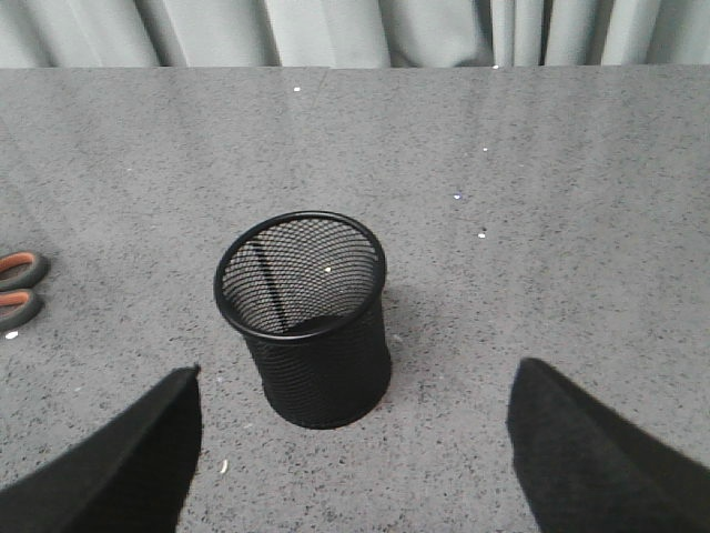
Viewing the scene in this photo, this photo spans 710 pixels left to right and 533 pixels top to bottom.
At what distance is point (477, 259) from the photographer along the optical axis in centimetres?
40.2

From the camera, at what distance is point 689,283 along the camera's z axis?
1.208 feet

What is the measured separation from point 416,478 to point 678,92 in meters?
0.451

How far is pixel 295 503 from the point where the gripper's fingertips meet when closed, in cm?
20.5

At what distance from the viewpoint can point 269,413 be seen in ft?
1.086

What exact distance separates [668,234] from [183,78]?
527mm

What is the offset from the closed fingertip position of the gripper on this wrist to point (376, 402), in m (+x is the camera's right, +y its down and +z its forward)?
(0.010, 0.057, 0.210)

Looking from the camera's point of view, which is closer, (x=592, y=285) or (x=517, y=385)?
(x=517, y=385)

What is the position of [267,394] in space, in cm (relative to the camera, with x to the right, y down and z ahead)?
(-5.4, 8.3, 32.4)

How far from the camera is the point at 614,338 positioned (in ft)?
1.130

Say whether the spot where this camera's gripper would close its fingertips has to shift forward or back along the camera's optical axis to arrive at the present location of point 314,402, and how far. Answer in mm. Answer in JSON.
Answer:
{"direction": "forward", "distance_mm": 183}

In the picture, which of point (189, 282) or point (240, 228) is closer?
point (189, 282)

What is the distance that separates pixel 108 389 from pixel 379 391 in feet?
0.579

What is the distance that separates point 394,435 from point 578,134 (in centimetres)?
33.1

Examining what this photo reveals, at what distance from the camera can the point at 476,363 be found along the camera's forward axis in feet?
1.120

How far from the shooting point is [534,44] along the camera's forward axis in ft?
1.936

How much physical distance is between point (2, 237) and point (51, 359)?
0.527ft

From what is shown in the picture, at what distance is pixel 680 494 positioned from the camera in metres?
0.065

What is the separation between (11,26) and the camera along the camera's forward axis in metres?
0.657

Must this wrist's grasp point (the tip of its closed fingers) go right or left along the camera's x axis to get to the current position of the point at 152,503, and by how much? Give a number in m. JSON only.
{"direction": "left", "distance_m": 0.033}

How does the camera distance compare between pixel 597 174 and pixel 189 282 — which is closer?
pixel 189 282

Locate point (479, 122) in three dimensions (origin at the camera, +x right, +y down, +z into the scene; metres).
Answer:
(0.116, -0.127, 0.523)

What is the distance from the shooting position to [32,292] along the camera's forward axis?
40.5 cm

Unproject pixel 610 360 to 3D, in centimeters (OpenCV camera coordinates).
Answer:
(15.3, 6.4, 33.4)

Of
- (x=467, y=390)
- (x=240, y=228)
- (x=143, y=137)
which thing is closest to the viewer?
(x=467, y=390)

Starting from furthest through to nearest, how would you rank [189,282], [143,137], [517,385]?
[143,137], [189,282], [517,385]

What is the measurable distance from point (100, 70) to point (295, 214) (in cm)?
50.4
